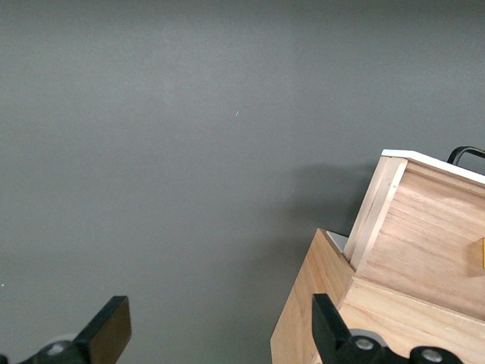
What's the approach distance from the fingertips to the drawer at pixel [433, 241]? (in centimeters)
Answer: 29.0 cm
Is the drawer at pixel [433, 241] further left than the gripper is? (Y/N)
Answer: N
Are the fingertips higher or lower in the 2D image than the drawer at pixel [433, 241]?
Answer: lower
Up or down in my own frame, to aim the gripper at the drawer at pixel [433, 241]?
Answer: down
